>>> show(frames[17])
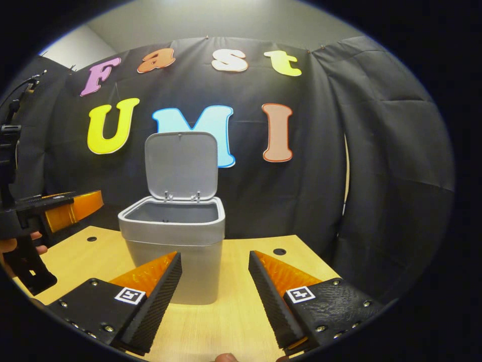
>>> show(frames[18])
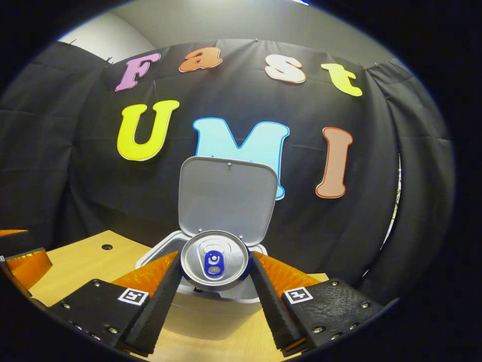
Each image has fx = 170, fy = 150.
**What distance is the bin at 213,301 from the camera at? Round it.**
16 cm.

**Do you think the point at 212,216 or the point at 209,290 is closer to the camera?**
The point at 209,290.

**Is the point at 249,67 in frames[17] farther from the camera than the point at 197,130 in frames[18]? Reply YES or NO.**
YES.

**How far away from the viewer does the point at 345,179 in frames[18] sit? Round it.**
54 cm.

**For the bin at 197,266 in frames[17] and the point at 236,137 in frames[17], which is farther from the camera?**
The point at 236,137 in frames[17].

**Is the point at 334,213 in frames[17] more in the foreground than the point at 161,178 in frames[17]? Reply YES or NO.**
NO.

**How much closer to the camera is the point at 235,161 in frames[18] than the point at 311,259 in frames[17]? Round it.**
22 cm.

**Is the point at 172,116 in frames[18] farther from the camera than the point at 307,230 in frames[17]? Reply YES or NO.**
NO.

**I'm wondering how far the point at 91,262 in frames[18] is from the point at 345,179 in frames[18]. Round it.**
105 cm.

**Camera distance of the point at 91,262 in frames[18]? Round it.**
33 cm.

